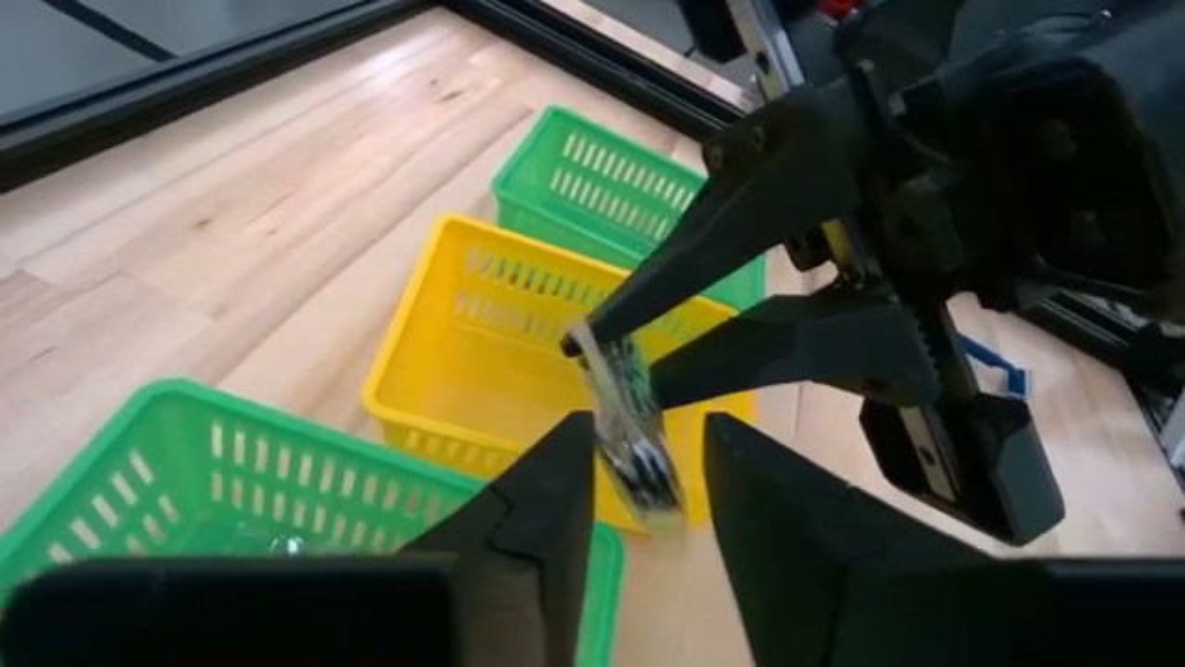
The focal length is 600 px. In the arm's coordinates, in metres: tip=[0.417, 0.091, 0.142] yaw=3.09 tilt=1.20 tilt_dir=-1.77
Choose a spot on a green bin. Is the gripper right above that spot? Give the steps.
Green bin: at (595, 195)
Spot straight below the gripper: below the picture
Gap right in the picture ≈ 0.026 m
Gap up in the picture ≈ 0.288 m
Picture right, in the arm's axes = (cos(yaw), sin(yaw)) = (cos(3.09), sin(3.09)) = (-0.999, 0.052)
Picture up, in the arm's axes = (-sin(yaw), cos(yaw)) = (-0.052, -0.999)
Move = gap right × picture right + gap up × picture up = 0.026 × (-0.999, 0.052) + 0.288 × (-0.052, -0.999) = (-0.041, -0.286) m
Goal = tip + move = (0.417, 0.091) + (-0.041, -0.286) = (0.376, -0.195) m
Length of the move = √((-0.041)² + (-0.286)²) = 0.289 m
Lined up (within 0.02 m)? 0.289 ≥ 0.02, so no
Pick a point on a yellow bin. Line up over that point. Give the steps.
Yellow bin: at (474, 386)
Spot straight below the gripper: below the picture
Gap right in the picture ≈ -0.022 m
Gap up in the picture ≈ 0.124 m
Picture right, in the arm's axes = (cos(yaw), sin(yaw)) = (cos(3.09), sin(3.09)) = (-0.999, 0.052)
Picture up, in the arm's axes = (-sin(yaw), cos(yaw)) = (-0.052, -0.999)
Move = gap right × picture right + gap up × picture up = -0.022 × (-0.999, 0.052) + 0.124 × (-0.052, -0.999) = (0.016, -0.125) m
Goal = tip + move = (0.417, 0.091) + (0.016, -0.125) = (0.433, -0.034) m
Length of the move = √(0.016² + (-0.125)²) = 0.126 m
Already lined up (within 0.02 m)? 0.126 ≥ 0.02, so no
